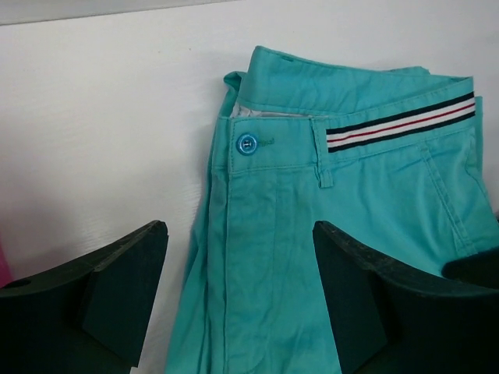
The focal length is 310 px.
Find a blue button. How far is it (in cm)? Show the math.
Position in the image: (246, 143)
Opposite edges: (239, 152), (254, 137)
Size in the image = sqrt((254 - 239)^2 + (152 - 137)^2) = 21 px
Real size: about 1.5 cm
Depth = focal length * real size / size in the image = 310 * 1.5 / 21 = 22.1 cm
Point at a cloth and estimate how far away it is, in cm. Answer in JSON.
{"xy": [265, 258], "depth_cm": 21.2}
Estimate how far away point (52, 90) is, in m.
0.201
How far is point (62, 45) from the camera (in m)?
0.205
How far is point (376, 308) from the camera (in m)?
0.076
